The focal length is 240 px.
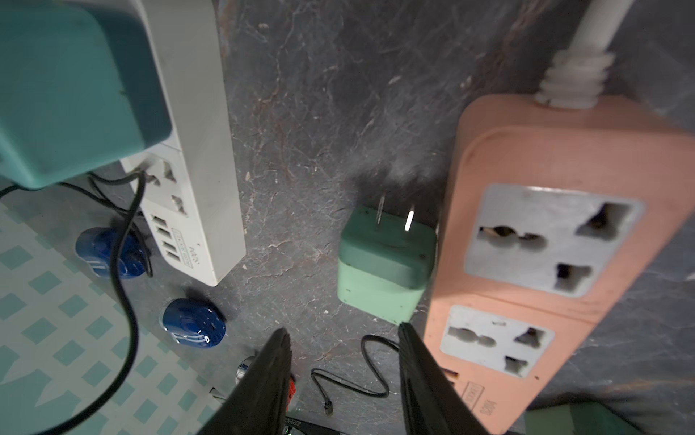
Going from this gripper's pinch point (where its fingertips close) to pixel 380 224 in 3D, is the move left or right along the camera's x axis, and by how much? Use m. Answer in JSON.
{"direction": "right", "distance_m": 0.017}

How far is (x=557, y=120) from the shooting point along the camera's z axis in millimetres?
60

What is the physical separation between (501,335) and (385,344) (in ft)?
0.339

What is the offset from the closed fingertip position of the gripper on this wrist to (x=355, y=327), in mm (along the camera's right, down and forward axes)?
(10, 35, 95)

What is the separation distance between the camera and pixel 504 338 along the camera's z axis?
9.6 centimetres

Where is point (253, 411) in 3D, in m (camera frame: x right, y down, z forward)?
(-0.023, 0.048, 0.063)

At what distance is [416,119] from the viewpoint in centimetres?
9.5

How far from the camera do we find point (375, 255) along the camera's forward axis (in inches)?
4.05

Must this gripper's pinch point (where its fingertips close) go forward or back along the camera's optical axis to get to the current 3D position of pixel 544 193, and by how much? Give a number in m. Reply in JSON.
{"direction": "back", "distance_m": 0.031}

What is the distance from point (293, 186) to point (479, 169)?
0.316 ft

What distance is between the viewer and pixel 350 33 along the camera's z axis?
0.089 m

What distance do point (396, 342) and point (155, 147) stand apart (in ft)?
0.610

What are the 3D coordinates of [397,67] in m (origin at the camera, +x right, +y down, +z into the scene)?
(0.020, -0.049, 0.089)

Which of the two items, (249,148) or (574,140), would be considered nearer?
(574,140)

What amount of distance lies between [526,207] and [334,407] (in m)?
0.340

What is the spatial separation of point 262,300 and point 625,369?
0.236m

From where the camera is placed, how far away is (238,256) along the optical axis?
184 mm

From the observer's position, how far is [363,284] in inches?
4.55

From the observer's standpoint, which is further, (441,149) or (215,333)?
(215,333)

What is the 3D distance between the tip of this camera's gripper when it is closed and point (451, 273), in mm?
50

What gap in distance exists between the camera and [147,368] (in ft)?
1.750

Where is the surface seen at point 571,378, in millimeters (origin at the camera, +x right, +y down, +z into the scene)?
(125, 85, 132)

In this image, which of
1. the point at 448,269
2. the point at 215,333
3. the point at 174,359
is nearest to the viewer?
the point at 448,269

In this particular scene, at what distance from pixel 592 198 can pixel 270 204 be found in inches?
5.56

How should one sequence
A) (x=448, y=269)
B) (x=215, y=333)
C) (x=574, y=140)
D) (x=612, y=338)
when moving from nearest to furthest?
(x=574, y=140) < (x=448, y=269) < (x=612, y=338) < (x=215, y=333)

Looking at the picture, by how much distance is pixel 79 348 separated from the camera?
470mm
